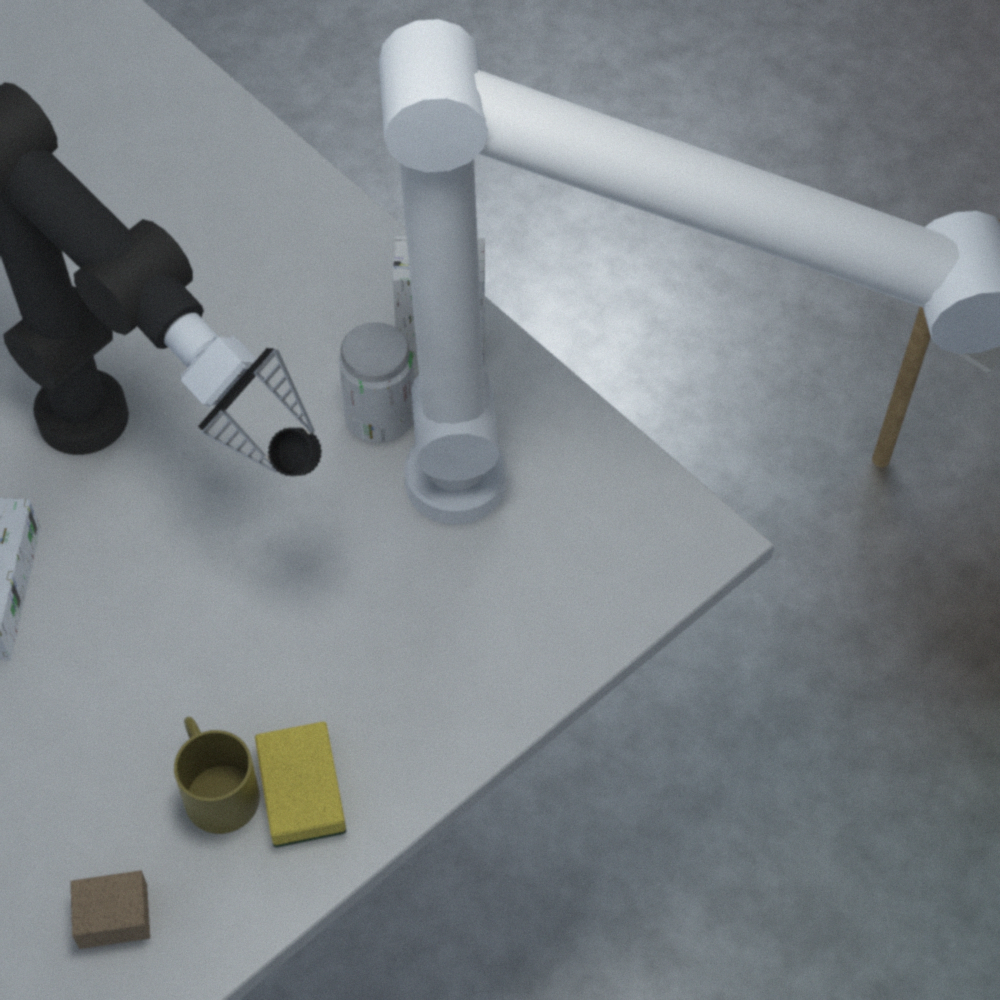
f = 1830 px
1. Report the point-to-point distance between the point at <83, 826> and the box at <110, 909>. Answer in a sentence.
The straight-line distance between the point at <83, 826> and the box at <110, 909> is 0.12 m.
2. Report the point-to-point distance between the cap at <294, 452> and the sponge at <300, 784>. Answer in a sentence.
The straight-line distance between the cap at <294, 452> and the sponge at <300, 784> is 0.33 m.
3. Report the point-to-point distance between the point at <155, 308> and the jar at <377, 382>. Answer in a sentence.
The straight-line distance between the point at <155, 308> and the jar at <377, 382> is 0.31 m.
